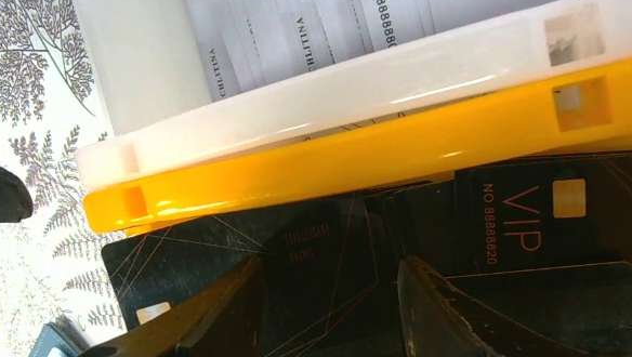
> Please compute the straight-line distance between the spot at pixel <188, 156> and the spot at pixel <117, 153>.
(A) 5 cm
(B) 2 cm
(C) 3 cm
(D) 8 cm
(B)
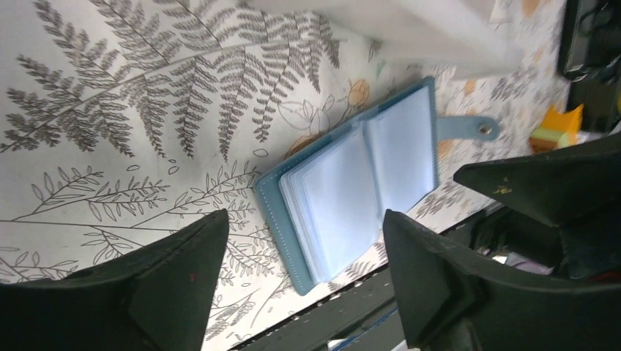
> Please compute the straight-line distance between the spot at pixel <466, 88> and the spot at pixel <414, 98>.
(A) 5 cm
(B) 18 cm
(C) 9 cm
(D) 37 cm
(C)
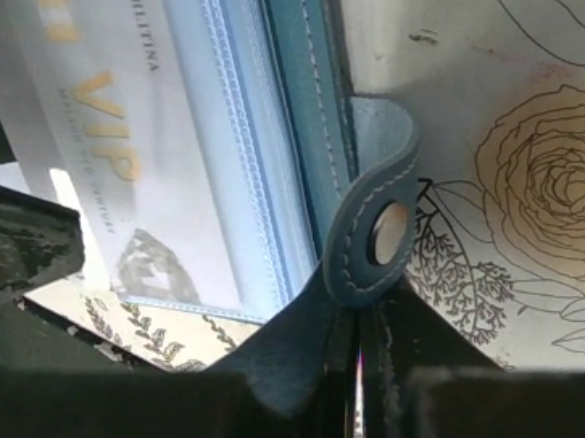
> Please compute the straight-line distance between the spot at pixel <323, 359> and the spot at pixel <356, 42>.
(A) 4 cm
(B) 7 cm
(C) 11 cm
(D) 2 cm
(B)
